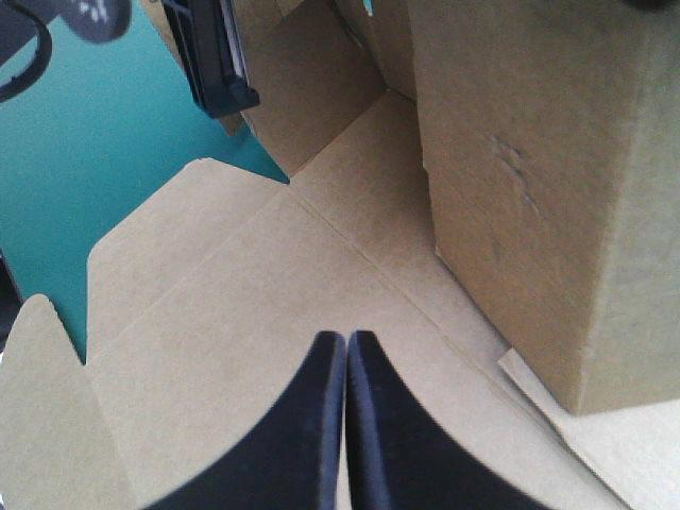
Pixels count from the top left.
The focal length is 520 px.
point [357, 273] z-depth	12 inches.
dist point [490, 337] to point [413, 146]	5 inches.
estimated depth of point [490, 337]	10 inches.
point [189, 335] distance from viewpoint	13 inches.
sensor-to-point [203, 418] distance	12 inches.
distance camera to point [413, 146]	14 inches.
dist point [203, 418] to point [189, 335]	2 inches.
